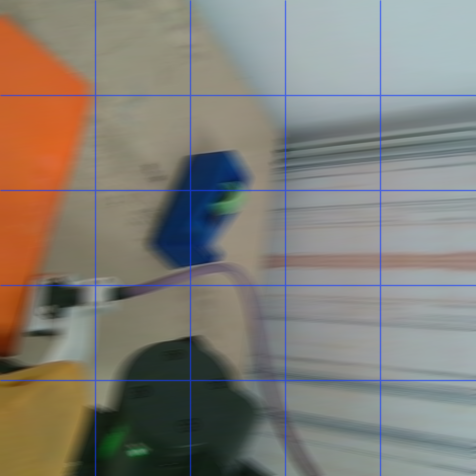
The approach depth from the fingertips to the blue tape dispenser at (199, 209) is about 373 mm.
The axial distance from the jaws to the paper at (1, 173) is 163 mm.
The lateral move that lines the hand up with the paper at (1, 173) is 172 mm left.
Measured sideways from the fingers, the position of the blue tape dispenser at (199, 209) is 96 mm left.
